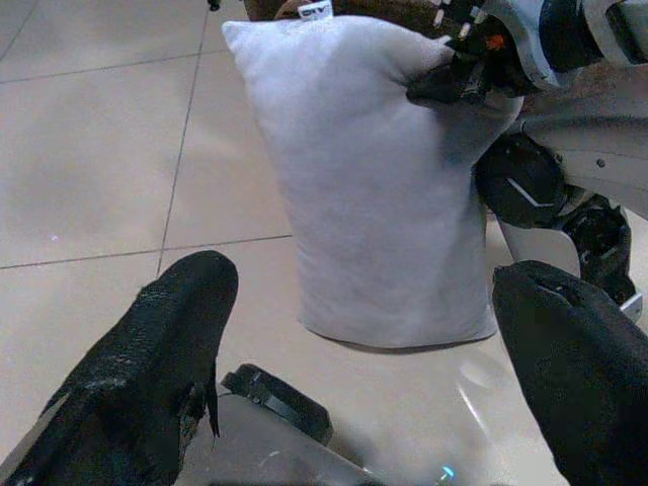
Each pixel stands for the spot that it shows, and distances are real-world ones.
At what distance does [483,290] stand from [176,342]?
1.603 feet

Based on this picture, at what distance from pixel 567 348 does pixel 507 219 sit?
13.50 inches

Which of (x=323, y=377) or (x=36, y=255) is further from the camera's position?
(x=36, y=255)

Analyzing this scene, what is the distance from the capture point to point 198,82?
90.6 centimetres

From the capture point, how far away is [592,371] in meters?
0.068

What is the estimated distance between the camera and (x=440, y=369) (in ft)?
1.815

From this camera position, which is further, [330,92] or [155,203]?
[155,203]

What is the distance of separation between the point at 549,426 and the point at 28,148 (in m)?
1.068

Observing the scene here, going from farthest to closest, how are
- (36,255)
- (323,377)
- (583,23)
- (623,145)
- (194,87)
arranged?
(194,87), (36,255), (323,377), (623,145), (583,23)

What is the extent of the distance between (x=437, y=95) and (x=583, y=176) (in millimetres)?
132

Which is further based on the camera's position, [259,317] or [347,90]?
[259,317]

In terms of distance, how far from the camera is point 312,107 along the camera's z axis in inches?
14.09

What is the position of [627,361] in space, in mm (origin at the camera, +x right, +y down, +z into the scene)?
(45, 18, 63)

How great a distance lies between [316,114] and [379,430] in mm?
397

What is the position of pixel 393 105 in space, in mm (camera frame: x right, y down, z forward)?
(51, -113, 340)

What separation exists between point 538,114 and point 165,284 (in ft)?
1.172

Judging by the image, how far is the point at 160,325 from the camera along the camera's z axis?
66 mm

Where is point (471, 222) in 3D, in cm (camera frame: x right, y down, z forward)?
(14.1, -2.0, 41.5)

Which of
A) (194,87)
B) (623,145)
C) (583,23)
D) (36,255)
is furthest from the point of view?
(194,87)

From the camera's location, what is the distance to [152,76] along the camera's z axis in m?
0.932

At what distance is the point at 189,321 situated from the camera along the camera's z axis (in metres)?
0.073

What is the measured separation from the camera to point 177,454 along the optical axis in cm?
7.2

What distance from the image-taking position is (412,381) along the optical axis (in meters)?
0.549
